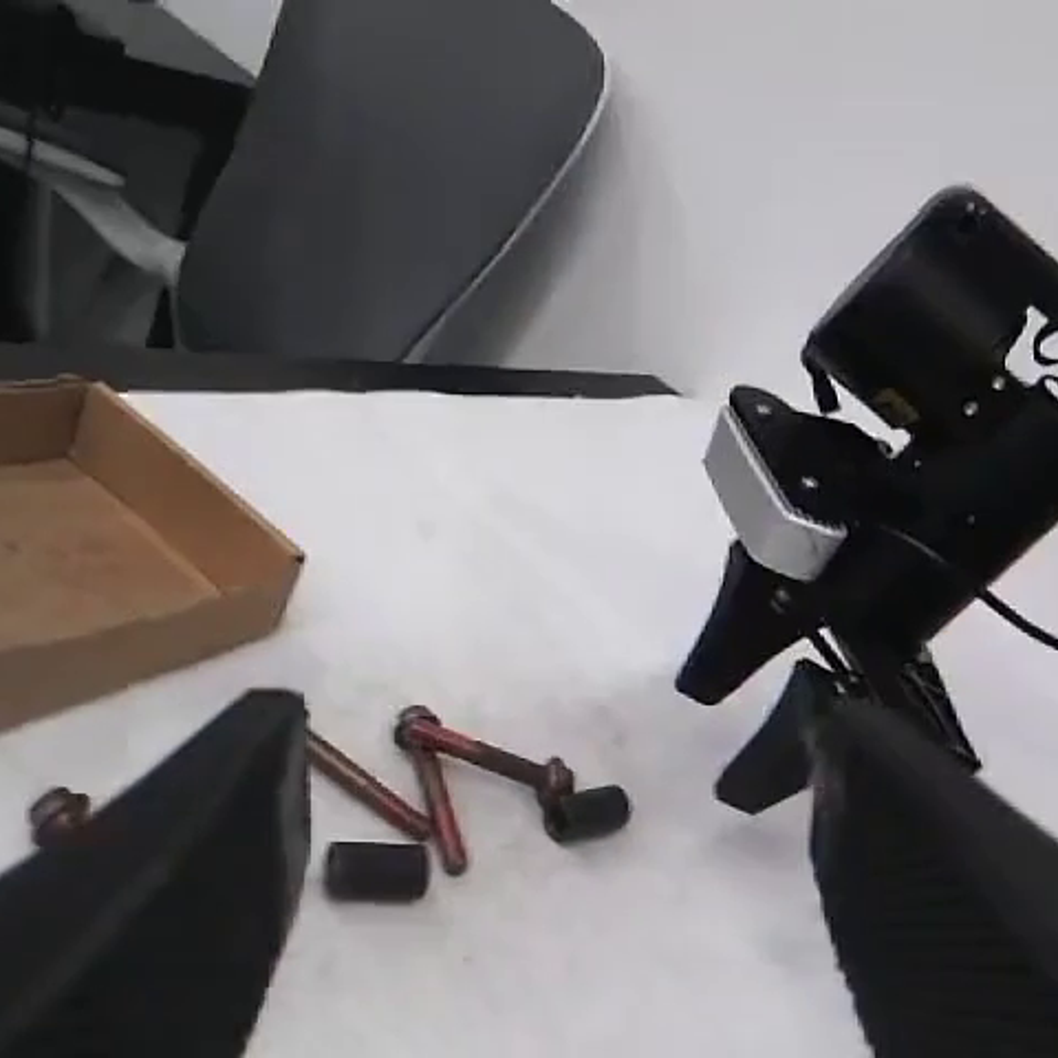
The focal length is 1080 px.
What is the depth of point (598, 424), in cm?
85.7
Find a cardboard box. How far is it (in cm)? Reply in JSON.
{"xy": [45, 556], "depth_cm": 45.3}
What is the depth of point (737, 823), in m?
0.480
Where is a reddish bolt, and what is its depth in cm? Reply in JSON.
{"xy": [554, 781], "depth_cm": 43.7}
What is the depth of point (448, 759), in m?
0.442
